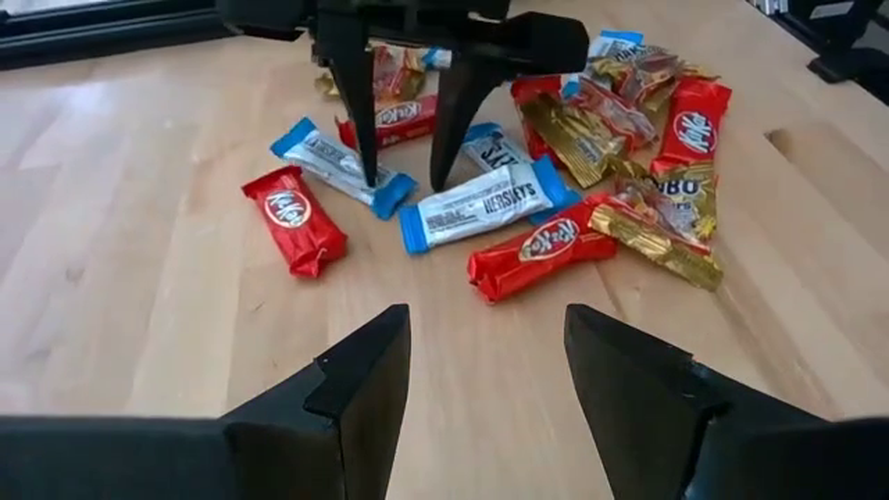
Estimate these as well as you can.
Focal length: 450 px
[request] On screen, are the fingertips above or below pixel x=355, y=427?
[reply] Above.
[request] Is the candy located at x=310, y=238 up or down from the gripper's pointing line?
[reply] Down.
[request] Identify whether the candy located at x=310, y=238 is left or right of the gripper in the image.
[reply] Left.
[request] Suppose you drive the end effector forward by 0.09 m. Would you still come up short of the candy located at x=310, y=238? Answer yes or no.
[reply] Yes
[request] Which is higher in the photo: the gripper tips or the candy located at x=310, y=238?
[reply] The candy located at x=310, y=238.
